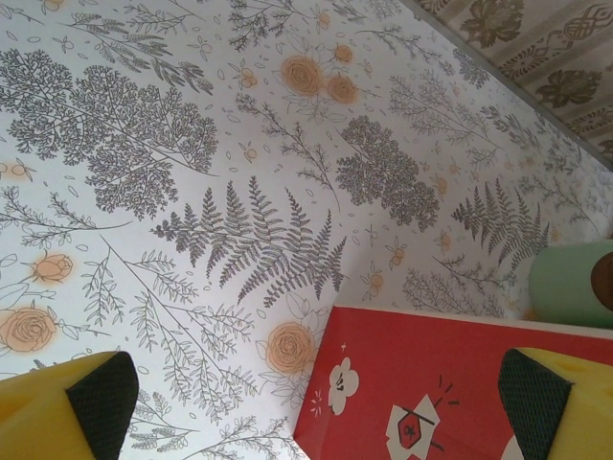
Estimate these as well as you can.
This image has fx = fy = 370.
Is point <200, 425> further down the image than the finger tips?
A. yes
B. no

A. yes

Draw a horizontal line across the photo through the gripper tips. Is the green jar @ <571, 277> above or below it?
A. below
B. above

B. above

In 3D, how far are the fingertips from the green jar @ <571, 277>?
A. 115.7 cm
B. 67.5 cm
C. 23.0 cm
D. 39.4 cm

D. 39.4 cm

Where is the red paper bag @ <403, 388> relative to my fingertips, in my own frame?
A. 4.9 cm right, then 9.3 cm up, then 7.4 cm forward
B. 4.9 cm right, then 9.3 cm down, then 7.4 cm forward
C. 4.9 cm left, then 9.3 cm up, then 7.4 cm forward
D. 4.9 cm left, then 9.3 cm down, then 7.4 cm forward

B. 4.9 cm right, then 9.3 cm down, then 7.4 cm forward

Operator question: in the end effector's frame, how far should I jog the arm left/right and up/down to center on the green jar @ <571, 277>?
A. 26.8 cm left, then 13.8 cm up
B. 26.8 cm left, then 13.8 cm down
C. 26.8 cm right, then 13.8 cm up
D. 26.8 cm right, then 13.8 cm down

D. 26.8 cm right, then 13.8 cm down

